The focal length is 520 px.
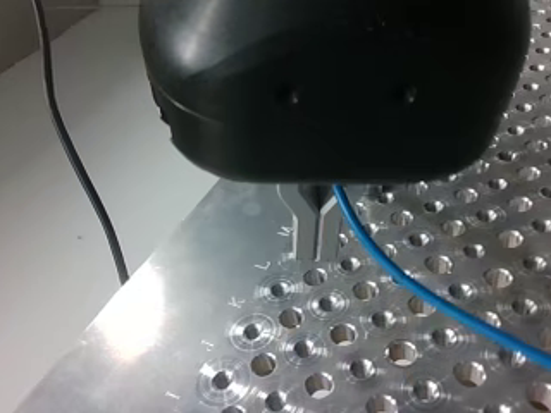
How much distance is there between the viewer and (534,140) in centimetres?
23.4

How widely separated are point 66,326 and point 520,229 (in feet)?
3.638

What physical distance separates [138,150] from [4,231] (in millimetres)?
439

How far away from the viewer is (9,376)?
1055 millimetres

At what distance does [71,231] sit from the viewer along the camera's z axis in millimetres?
1380

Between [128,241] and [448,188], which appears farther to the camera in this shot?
[128,241]

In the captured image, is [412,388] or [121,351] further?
[121,351]

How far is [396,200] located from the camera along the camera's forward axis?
0.221 m

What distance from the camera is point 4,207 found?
1.535m

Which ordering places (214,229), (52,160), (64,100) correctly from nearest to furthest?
1. (214,229)
2. (52,160)
3. (64,100)

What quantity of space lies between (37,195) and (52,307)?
0.490 metres

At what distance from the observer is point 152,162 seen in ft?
5.089

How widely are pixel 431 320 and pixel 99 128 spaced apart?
1.761 m

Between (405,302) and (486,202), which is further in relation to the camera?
(486,202)

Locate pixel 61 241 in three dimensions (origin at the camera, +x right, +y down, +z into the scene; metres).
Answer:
(-0.553, 0.091, 1.355)

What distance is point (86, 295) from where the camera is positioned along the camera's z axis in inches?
46.77

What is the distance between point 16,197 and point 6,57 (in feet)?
4.259

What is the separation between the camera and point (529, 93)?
26.2 cm

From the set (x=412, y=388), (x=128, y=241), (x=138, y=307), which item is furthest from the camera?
(x=128, y=241)

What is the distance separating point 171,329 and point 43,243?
1.304m

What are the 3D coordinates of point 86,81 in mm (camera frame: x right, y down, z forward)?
(-747, -494, 2100)

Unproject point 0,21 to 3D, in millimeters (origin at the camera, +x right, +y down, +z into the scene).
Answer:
(-1287, -867, 2494)

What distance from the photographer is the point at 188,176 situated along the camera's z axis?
1460 millimetres
